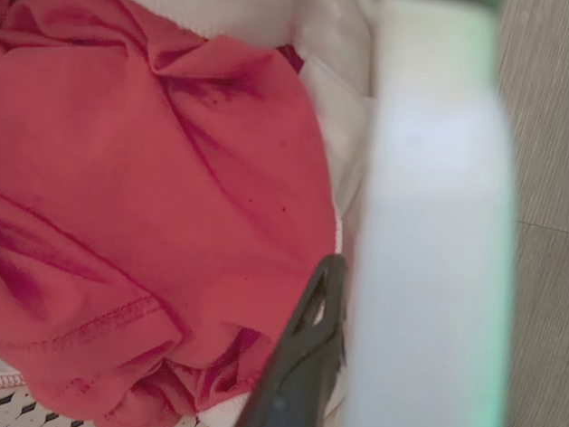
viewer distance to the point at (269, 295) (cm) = 17
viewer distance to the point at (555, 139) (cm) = 33
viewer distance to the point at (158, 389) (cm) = 20
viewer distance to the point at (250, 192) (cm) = 16
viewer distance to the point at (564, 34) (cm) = 31
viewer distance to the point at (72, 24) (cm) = 17
